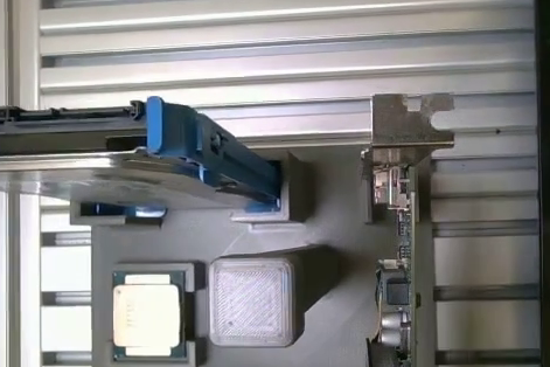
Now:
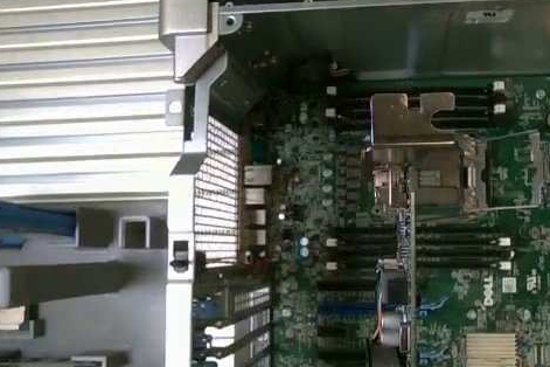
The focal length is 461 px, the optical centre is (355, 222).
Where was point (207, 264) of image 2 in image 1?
out of view
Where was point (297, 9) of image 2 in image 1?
out of view
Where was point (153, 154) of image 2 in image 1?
[376, 75]
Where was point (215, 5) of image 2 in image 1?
out of view
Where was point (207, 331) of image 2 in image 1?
out of view
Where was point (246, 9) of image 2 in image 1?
out of view
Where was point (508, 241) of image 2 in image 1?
out of view
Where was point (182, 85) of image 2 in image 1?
out of view
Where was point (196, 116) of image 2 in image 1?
out of view
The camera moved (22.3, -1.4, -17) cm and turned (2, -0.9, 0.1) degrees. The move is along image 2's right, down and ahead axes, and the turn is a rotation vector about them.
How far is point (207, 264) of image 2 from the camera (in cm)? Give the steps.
Match in image 1: out of view, so can't triangulate
Depth: about 29.9 cm
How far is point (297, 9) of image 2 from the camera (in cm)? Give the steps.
Match in image 1: out of view, so can't triangulate
Depth: about 28.2 cm
